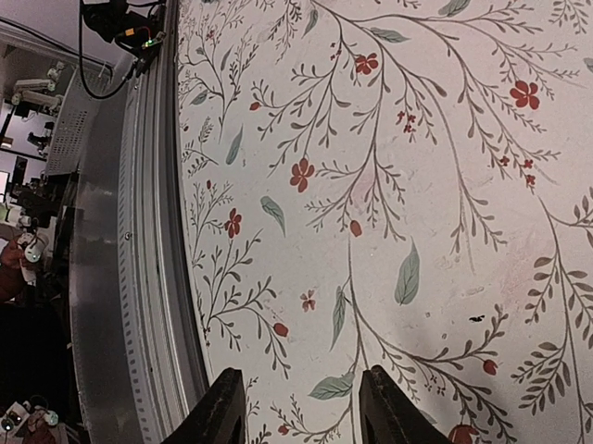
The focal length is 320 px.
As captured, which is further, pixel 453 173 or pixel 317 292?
pixel 317 292

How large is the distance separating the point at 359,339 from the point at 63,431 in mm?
929

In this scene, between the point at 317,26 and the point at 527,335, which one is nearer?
the point at 527,335

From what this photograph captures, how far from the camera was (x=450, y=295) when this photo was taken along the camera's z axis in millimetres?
113

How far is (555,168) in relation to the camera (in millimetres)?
92

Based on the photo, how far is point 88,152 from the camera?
68.0 centimetres

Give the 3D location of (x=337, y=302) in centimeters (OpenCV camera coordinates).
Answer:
(1.9, 4.0, 14.7)

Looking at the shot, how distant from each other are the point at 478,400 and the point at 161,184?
0.32 meters

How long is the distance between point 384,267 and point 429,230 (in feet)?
0.08

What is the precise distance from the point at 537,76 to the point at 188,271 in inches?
10.18

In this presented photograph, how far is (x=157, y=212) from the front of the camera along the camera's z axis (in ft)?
0.97

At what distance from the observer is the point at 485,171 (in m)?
0.11

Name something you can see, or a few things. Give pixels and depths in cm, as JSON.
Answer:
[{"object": "flower-printed table", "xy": [416, 139], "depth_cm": 13.4}]

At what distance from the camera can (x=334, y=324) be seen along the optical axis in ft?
0.48

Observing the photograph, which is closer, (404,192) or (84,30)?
(404,192)

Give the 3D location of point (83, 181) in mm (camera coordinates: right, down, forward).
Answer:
(-528, -94, 653)

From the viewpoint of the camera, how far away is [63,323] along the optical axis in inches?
30.20

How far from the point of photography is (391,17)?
152 mm
